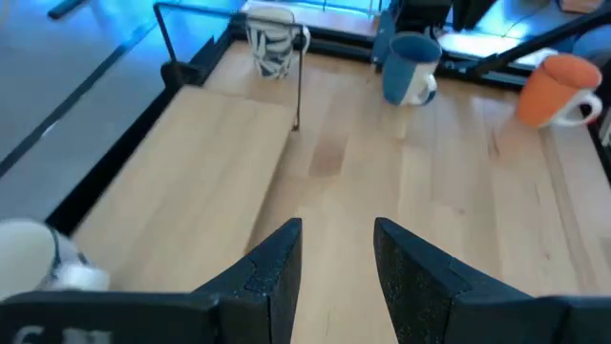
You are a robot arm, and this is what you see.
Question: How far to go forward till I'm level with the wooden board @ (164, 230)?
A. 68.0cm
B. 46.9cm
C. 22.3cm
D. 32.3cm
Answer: C

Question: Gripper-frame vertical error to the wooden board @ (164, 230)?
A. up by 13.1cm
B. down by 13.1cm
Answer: B

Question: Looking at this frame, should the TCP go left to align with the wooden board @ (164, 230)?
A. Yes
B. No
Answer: A

